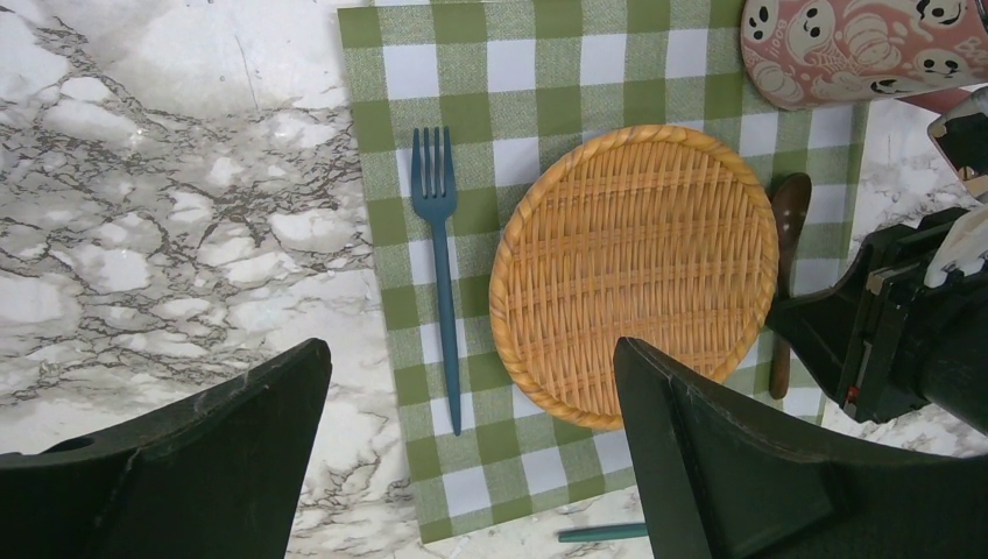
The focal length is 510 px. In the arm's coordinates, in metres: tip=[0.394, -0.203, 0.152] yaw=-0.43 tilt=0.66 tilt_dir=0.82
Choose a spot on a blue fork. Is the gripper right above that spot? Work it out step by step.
Blue fork: pixel (437, 232)
Where the gripper would land: (424, 262)
Offset right in the image ~ 0.007 m
Offset up in the image ~ 0.016 m
Image right, in the arm's axes = (cos(yaw), sin(yaw)) = (cos(-0.43), sin(-0.43)) = (0.909, -0.417)
Image up, in the arm's axes = (-sin(yaw), cos(yaw)) = (0.417, 0.909)
Move = offset right * image right + offset up * image up = 0.007 * (0.909, -0.417) + 0.016 * (0.417, 0.909) = (0.013, 0.012) m
Target = tip + move = (0.394, -0.203) + (0.013, 0.012) = (0.407, -0.191) m
Distance to move = sqrt(0.013**2 + 0.012**2) = 0.018 m
Lined up (within 0.02 m)? 0.018 < 0.02, so yes
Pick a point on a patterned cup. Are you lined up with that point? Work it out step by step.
Patterned cup: pixel (862, 47)
Where the gripper would land: (424, 262)
Offset right in the image ~ 0.179 m
Offset up in the image ~ 0.102 m
Image right, in the arm's axes = (cos(yaw), sin(yaw)) = (cos(-0.43), sin(-0.43)) = (0.909, -0.417)
Image up, in the arm's axes = (-sin(yaw), cos(yaw)) = (0.417, 0.909)
Move = offset right * image right + offset up * image up = 0.179 * (0.909, -0.417) + 0.102 * (0.417, 0.909) = (0.205, 0.018) m
Target = tip + move = (0.394, -0.203) + (0.205, 0.018) = (0.599, -0.185) m
Distance to move = sqrt(0.205**2 + 0.018**2) = 0.206 m
Lined up (within 0.02 m)? 0.206 >= 0.02, so no
